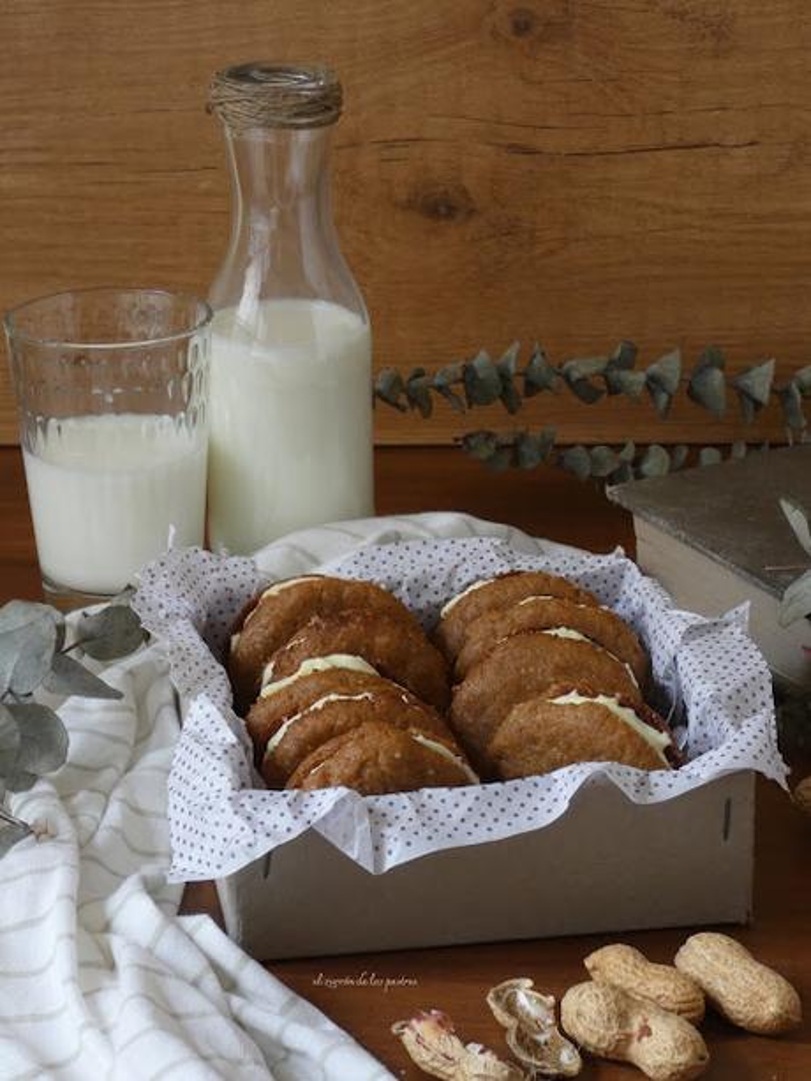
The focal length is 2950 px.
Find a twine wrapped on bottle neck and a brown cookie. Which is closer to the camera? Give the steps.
Twine wrapped on bottle neck: pixel (275, 96), depth ≈ 120.5 cm
Brown cookie: pixel (344, 720), depth ≈ 102.7 cm
Compare the depths: 102.7 < 120.5
Answer: brown cookie
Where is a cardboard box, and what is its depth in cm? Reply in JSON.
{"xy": [513, 879], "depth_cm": 100.5}
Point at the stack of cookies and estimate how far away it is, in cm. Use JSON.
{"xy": [342, 690], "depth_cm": 104.9}
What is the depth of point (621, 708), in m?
1.035
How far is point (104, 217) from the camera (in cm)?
144.0
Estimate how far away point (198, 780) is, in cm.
100.7
